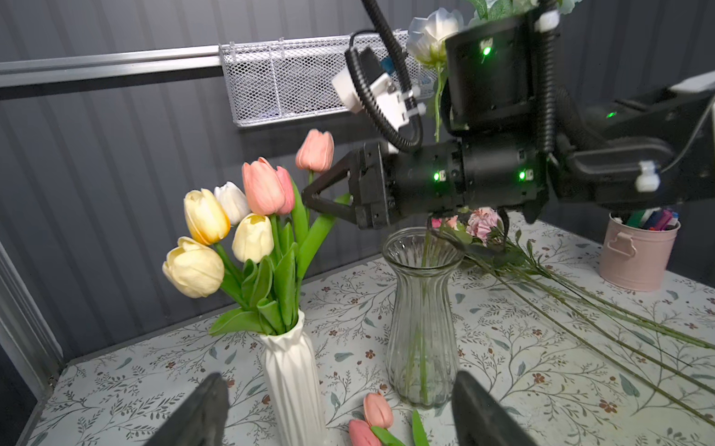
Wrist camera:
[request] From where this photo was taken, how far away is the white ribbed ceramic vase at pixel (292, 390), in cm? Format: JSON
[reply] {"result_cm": 34.3}
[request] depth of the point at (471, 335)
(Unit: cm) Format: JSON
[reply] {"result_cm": 54.4}
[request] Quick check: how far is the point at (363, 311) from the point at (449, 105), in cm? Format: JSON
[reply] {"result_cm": 44.9}
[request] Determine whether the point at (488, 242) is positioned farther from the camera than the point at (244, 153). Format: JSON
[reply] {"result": true}
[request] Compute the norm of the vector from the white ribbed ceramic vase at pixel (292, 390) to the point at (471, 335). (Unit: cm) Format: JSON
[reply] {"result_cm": 33.1}
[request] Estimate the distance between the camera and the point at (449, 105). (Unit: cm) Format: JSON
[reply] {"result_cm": 24.6}
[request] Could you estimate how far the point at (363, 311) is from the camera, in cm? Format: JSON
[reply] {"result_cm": 61.5}
